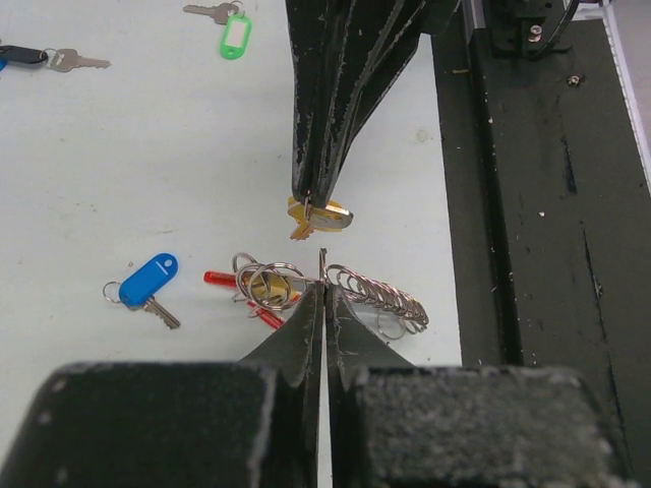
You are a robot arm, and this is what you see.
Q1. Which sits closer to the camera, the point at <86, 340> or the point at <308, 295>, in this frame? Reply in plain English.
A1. Looks like the point at <308, 295>.

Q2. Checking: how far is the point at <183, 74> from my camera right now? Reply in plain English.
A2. Roughly 14.1 inches.

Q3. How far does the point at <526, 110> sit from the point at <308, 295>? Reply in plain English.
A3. Straight line: 11.9 inches.

